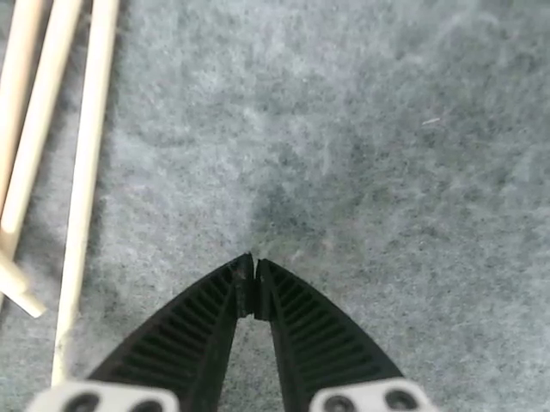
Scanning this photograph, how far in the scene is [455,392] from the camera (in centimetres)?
15.0

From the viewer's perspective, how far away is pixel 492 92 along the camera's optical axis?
0.11 m

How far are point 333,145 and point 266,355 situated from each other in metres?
0.08

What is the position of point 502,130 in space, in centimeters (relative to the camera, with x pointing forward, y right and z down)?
(11.5, 6.5, -2.2)

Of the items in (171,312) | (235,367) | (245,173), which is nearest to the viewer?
(171,312)

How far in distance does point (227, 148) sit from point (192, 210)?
0.02 metres

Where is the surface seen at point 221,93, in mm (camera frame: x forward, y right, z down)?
(111, -18, -32)

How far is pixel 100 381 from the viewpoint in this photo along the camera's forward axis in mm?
77

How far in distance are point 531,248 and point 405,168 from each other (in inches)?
2.07

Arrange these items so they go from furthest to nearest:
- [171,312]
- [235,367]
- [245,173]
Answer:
[235,367] > [245,173] > [171,312]

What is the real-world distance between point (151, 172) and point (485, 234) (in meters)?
0.11

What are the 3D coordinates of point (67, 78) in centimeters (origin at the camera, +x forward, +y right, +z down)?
(10.9, -6.1, -3.6)

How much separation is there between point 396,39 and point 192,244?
0.284 feet

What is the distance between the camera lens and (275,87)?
0.363ft

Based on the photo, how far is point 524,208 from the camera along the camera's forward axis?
12.3 centimetres

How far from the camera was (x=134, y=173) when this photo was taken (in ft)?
0.39

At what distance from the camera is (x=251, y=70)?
10.9cm

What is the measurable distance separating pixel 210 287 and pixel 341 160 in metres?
0.05

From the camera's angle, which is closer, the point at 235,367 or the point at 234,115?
the point at 234,115

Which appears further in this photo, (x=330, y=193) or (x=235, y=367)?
(x=235, y=367)

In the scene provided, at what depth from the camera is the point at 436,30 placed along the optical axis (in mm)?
106

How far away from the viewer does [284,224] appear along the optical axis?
12.4 centimetres
